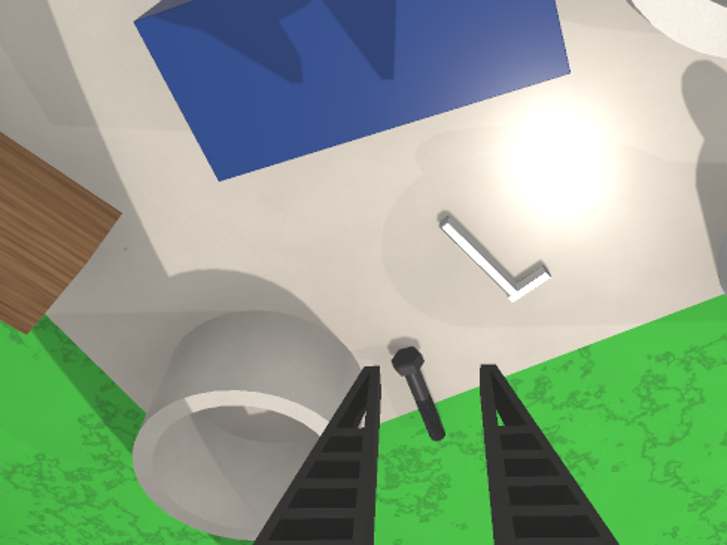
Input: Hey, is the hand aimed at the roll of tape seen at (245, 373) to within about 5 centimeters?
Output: No
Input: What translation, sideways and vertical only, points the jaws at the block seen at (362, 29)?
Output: 1.9 centimeters left, 5.6 centimeters up
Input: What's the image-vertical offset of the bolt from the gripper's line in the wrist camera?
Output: 11.5 centimeters down
